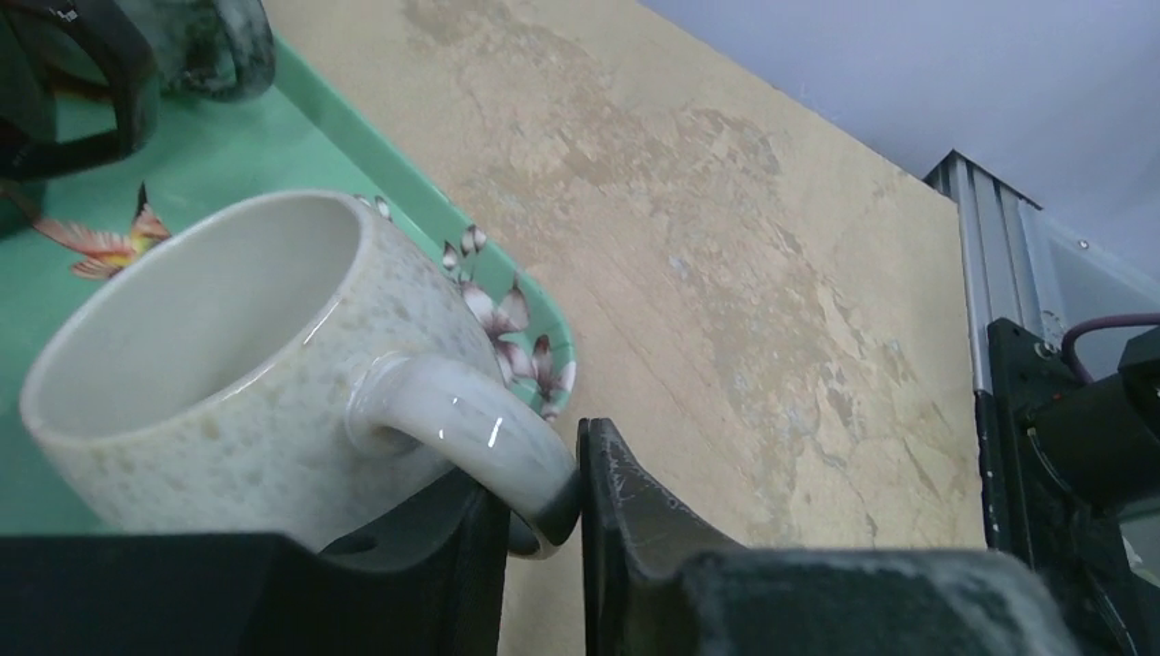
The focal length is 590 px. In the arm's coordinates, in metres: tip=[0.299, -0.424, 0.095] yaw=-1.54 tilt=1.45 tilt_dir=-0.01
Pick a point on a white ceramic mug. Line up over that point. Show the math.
White ceramic mug: pixel (263, 386)
Spot straight below the gripper: (489, 526)
Error right in the image ≈ -0.062 m
Error up in the image ≈ -0.013 m, after correcting for the viewing angle (in raw pixels, the point is above the landing spot)
Image right, in the arm's axes = (cos(yaw), sin(yaw)) = (cos(-1.54), sin(-1.54)) = (0.031, -1.000)
Image up, in the arm's axes = (-sin(yaw), cos(yaw)) = (1.000, 0.031)
Move = error right × image right + error up × image up = -0.062 × (0.031, -1.000) + (-0.013) × (1.000, 0.031) = (-0.015, 0.062) m
Target = tip + move = (0.299, -0.424) + (-0.015, 0.062) = (0.284, -0.362) m
Distance to move = √((-0.015)² + 0.062²) = 0.064 m
Lined up to begin with (within 0.02 m)? 0.064 ≥ 0.02, so no
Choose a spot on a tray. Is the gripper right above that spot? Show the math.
Tray: pixel (227, 153)
Spot straight below the gripper: (489, 526)
Error right in the image ≈ -0.129 m
Error up in the image ≈ 0.139 m
Image right, in the arm's axes = (cos(yaw), sin(yaw)) = (cos(-1.54), sin(-1.54)) = (0.031, -1.000)
Image up, in the arm's axes = (-sin(yaw), cos(yaw)) = (1.000, 0.031)
Move = error right × image right + error up × image up = -0.129 × (0.031, -1.000) + 0.139 × (1.000, 0.031) = (0.135, 0.133) m
Target = tip + move = (0.299, -0.424) + (0.135, 0.133) = (0.434, -0.291) m
Distance to move = √(0.135² + 0.133²) = 0.190 m
Lined up (within 0.02 m)? 0.190 ≥ 0.02, so no
